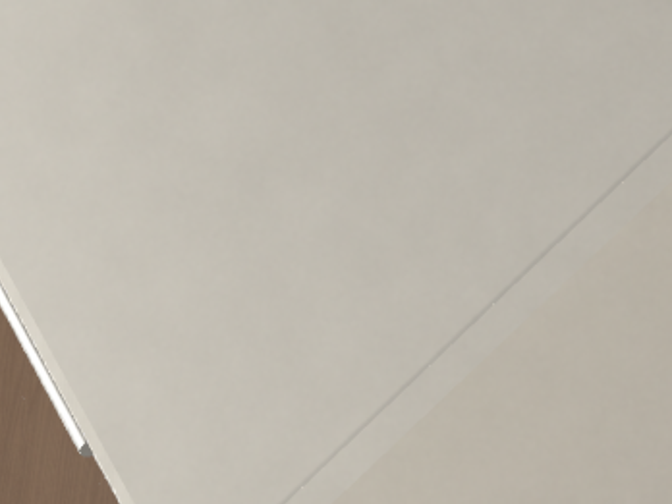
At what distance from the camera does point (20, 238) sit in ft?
2.27

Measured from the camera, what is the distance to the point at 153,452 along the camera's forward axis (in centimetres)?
63.3

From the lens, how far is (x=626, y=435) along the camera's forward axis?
65.2cm

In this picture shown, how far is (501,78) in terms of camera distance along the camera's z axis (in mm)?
596

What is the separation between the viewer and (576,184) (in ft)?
1.87

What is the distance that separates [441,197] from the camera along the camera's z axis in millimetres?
597

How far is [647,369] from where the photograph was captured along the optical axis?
0.63 m
